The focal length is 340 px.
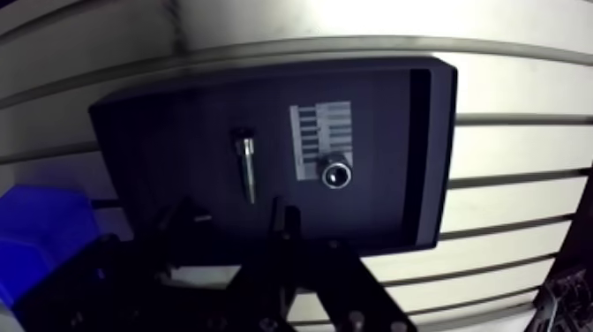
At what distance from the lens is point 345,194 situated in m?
0.22

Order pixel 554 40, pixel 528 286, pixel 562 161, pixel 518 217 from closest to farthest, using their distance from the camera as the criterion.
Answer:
pixel 554 40 < pixel 562 161 < pixel 518 217 < pixel 528 286

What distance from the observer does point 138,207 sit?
21.4cm

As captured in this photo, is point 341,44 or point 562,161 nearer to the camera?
point 341,44

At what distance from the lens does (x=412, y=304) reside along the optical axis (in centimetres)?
29.3

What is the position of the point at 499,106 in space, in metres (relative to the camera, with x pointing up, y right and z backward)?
(0.047, 0.141, -0.195)

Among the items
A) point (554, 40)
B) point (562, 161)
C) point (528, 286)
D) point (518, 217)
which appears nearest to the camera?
point (554, 40)

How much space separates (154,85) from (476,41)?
201 mm

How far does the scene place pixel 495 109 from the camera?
197mm

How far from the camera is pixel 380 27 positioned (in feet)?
0.58

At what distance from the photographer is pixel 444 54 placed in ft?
0.60

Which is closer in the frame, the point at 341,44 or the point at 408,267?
the point at 341,44

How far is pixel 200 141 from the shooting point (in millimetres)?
207

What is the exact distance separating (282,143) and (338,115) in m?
0.04

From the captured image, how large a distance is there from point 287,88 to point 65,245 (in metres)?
0.19

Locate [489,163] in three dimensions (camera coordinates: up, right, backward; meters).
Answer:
(0.008, 0.143, -0.217)

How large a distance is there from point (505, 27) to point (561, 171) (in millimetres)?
146

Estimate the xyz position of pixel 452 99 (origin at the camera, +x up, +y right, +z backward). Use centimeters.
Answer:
(4.1, 8.7, -16.6)

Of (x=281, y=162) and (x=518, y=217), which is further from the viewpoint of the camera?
(x=518, y=217)

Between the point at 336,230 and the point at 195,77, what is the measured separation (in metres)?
0.14

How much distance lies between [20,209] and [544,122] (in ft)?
1.35

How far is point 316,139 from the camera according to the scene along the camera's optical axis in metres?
0.20

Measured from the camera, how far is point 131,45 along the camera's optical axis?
181mm
